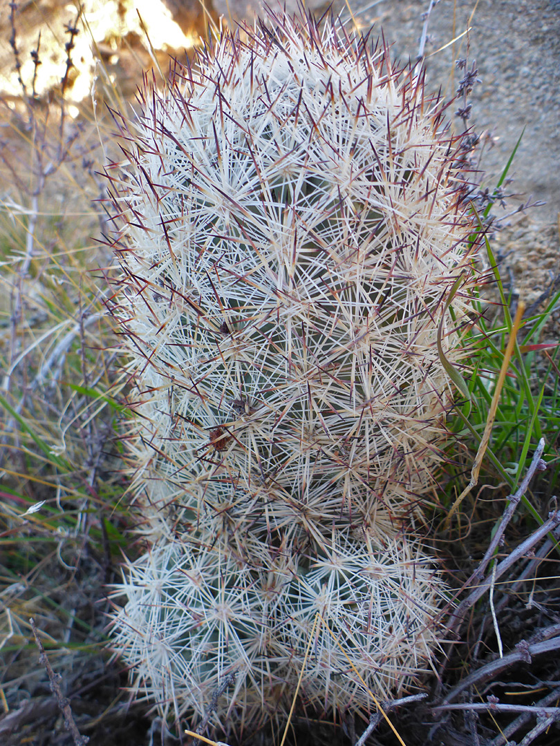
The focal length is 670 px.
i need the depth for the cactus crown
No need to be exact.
133 millimeters
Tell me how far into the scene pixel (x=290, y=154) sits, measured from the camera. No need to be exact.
132 millimeters
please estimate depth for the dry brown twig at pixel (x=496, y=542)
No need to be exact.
144 millimeters
